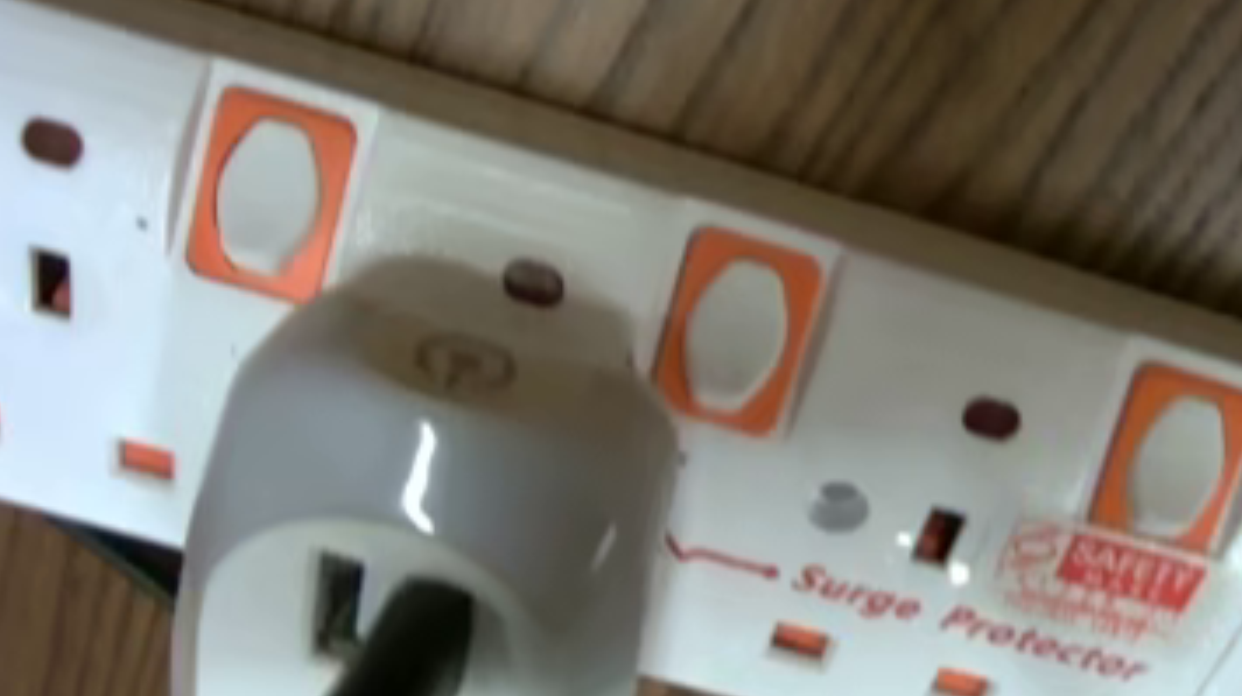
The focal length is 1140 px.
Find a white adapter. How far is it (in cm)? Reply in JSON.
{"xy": [442, 438], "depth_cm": 10.1}
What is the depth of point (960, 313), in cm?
13.0
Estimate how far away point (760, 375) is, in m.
0.131
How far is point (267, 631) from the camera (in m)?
0.110
